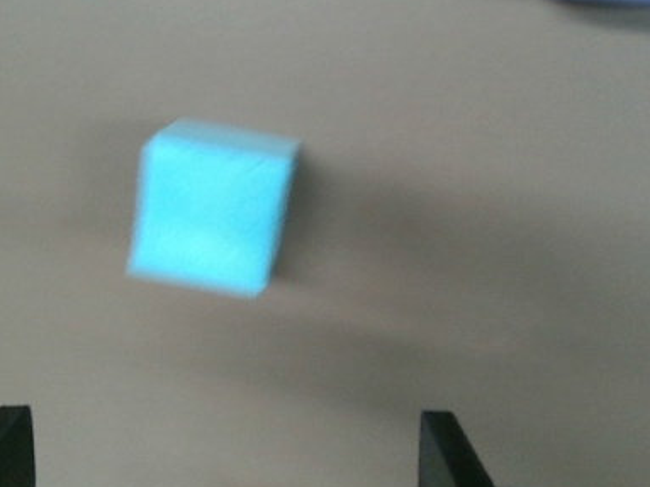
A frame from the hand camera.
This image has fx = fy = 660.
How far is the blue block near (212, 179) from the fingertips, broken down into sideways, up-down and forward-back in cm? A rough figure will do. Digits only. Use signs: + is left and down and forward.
[+2, -5, +13]
